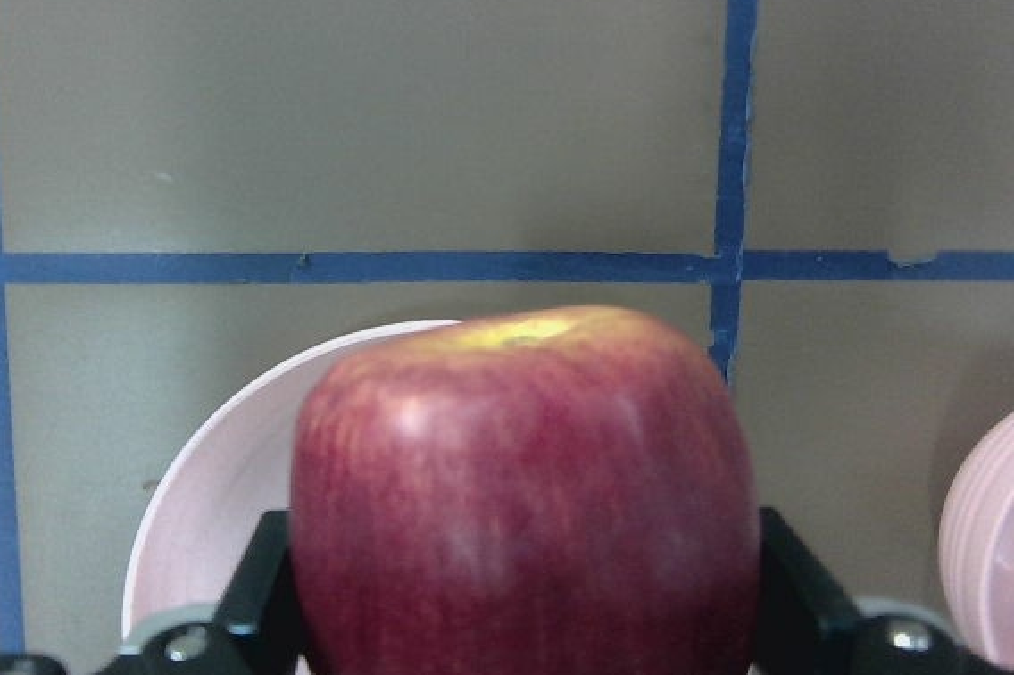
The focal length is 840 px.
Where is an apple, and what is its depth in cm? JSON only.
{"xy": [527, 522], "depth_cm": 11.2}
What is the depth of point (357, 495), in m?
0.118
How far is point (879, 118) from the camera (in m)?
0.266
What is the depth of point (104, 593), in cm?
28.1
